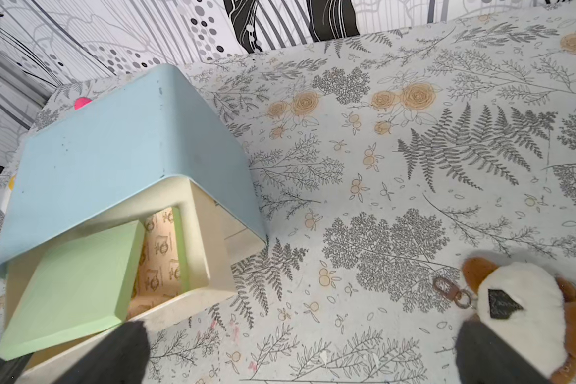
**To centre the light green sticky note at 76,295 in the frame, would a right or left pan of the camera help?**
left

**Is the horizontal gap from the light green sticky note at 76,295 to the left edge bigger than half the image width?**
no

